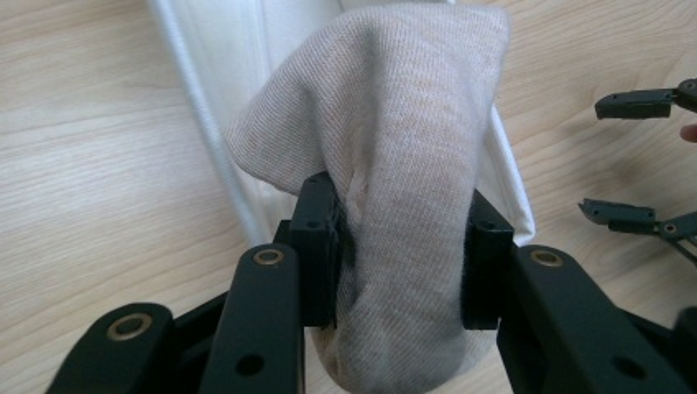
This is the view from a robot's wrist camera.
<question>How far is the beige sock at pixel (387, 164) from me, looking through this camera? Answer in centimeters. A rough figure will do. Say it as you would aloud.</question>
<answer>eight centimetres</answer>
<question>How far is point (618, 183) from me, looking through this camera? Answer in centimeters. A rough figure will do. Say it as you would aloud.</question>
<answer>thirty centimetres</answer>
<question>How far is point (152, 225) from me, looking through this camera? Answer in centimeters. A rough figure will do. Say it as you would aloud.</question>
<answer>twenty centimetres</answer>
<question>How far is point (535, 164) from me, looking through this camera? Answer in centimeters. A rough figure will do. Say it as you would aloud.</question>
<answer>twenty-eight centimetres</answer>
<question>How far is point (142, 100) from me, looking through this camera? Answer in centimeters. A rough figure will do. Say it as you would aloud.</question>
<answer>twenty centimetres</answer>
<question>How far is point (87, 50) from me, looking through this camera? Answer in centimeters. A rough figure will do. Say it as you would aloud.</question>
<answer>twenty centimetres</answer>
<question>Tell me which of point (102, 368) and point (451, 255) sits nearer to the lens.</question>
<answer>point (102, 368)</answer>
